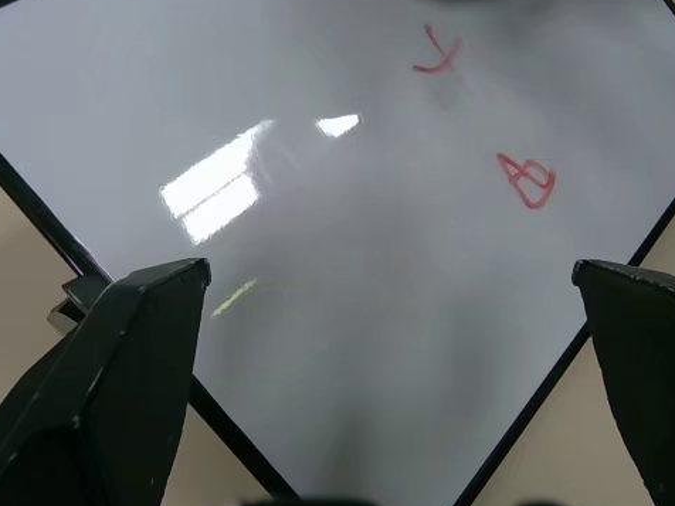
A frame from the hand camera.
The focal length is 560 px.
Pixel (134, 129) or pixel (410, 48), farther from camera? Tell me briefly. Pixel (410, 48), it's more distant.
I want to know how far pixel (272, 492) is from the camera. Tell me briefly. The camera is 13.6cm from pixel (272, 492).
which is nearer, pixel (601, 40) or pixel (423, 245)
Tell me briefly. It's pixel (423, 245).
When you look at this picture and think about how far things are from the camera, which would you say is nearer, pixel (126, 353) or pixel (109, 114)? Tell me briefly. Pixel (126, 353) is closer to the camera.
How much is the distance from pixel (423, 245) to pixel (272, 492)? Tell me briefly. Straight line: 8.0cm.
Taking depth into account, what's the distance between pixel (601, 40) and pixel (126, 353)? Tell me briefly. I'd say 23.0cm.
